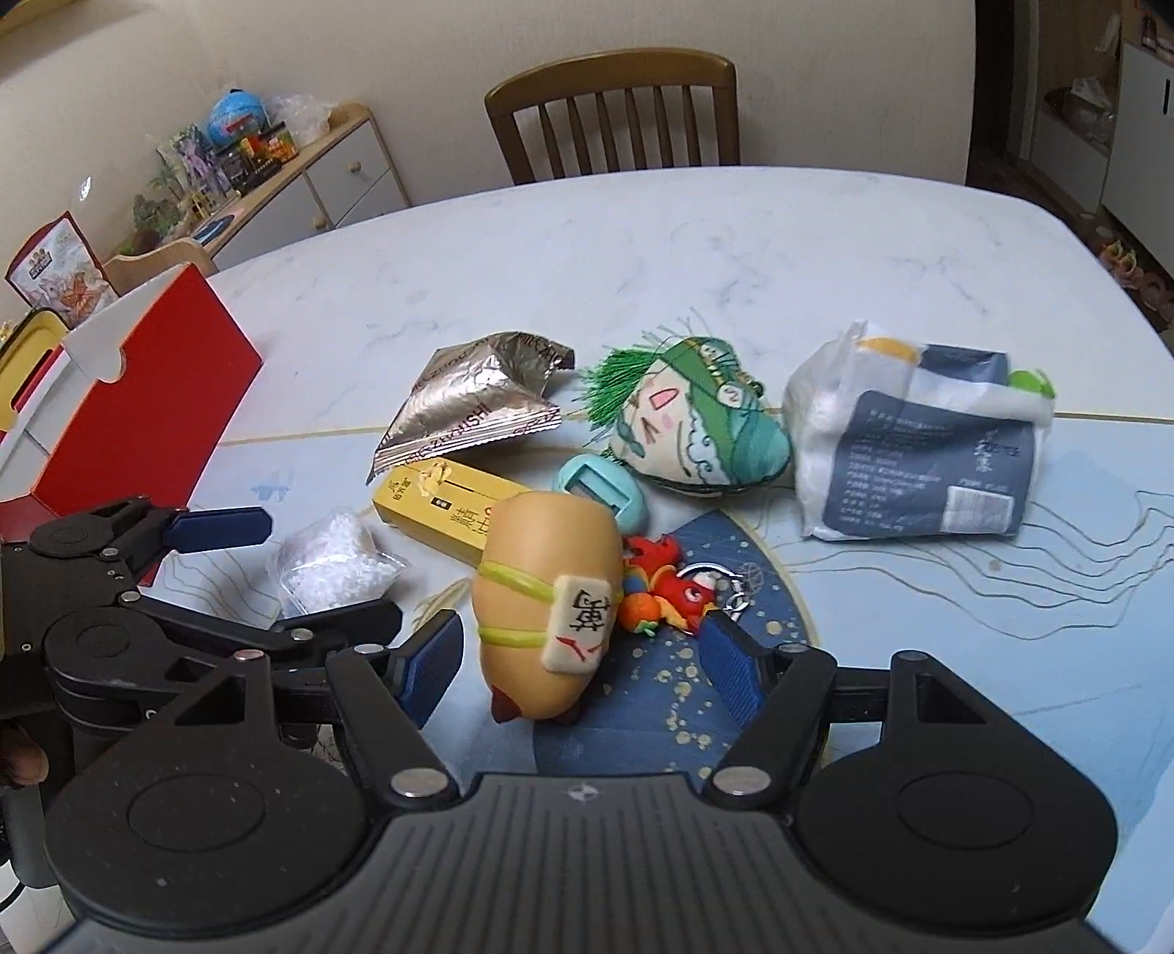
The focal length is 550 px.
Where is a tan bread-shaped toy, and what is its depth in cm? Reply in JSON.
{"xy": [548, 594], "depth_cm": 16.0}
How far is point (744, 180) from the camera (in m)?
0.390
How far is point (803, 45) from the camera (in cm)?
72.0
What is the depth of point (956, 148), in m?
0.799
